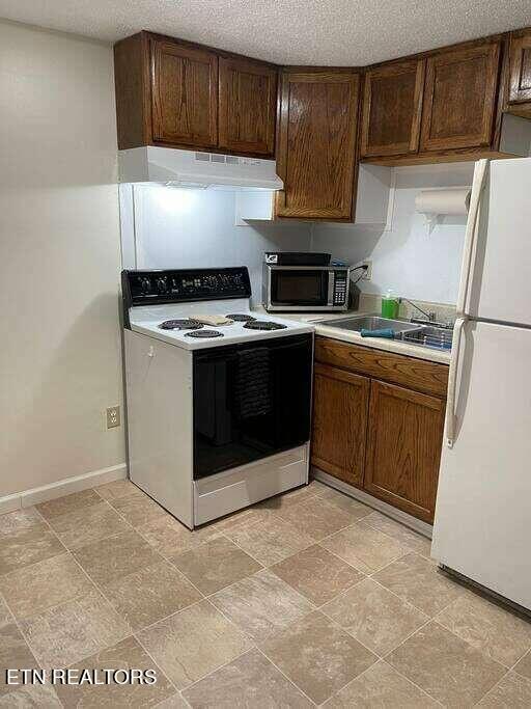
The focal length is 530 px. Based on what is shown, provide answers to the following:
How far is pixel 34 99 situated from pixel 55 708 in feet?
7.95

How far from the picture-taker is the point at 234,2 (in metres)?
2.03

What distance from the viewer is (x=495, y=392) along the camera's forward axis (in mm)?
1947

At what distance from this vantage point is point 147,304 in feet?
9.25

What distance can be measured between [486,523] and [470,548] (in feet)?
0.48

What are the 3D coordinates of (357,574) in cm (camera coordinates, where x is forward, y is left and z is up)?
(227, -39, -94)

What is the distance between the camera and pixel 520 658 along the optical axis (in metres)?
1.83

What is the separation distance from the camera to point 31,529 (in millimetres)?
2539

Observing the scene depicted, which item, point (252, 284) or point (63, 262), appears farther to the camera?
point (252, 284)

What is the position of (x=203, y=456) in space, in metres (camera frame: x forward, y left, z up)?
(2.48, 0.29, -0.48)

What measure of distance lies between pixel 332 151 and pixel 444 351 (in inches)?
51.2

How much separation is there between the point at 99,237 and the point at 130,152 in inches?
17.9

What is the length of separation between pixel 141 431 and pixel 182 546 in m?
0.69

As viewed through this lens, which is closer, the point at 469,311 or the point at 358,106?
the point at 469,311

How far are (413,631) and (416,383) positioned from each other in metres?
1.01

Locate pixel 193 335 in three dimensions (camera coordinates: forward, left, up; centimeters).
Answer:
(247, 34, 9)

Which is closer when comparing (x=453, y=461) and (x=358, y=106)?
(x=453, y=461)

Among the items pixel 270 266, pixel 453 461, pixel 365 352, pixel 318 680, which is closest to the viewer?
pixel 318 680

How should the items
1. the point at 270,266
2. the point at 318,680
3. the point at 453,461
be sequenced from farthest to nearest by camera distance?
1. the point at 270,266
2. the point at 453,461
3. the point at 318,680

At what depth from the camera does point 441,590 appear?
85.8 inches

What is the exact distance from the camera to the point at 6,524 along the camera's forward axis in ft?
8.45

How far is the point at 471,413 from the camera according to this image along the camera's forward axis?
2.03 meters

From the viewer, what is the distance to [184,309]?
117 inches
